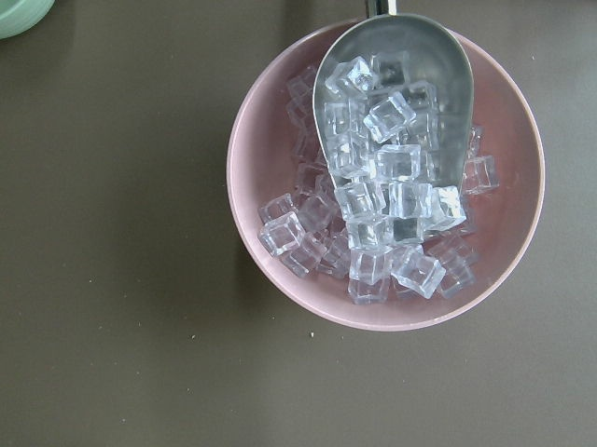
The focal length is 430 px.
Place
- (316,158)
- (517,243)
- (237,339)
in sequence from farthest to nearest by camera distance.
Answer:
(237,339) → (316,158) → (517,243)

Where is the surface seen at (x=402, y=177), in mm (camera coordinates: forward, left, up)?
(272, -65, 28)

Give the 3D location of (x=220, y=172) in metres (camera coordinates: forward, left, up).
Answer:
(0.366, 0.067, 0.042)

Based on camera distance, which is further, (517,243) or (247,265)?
(247,265)

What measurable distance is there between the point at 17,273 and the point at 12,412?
114 millimetres

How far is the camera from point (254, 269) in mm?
362

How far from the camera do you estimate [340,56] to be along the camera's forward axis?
0.885 feet

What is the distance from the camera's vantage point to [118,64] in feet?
1.215

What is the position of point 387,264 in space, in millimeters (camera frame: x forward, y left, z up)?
(278, -57, -28)

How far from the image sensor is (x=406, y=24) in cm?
25.9

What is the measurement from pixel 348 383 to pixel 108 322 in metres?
0.205

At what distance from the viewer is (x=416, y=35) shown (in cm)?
26.4

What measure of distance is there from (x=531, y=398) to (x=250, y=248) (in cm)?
27.4

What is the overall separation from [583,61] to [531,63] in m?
0.047

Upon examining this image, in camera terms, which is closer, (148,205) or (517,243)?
(517,243)

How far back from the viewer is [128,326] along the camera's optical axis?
358mm

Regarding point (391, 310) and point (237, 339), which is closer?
point (391, 310)

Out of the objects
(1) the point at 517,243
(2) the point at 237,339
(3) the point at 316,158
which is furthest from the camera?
(2) the point at 237,339

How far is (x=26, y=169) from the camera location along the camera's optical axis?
364 millimetres

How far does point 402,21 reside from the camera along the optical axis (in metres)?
0.257

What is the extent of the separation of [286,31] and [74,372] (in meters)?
0.340

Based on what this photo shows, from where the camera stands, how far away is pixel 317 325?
36.0 centimetres

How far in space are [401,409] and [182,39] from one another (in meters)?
0.364
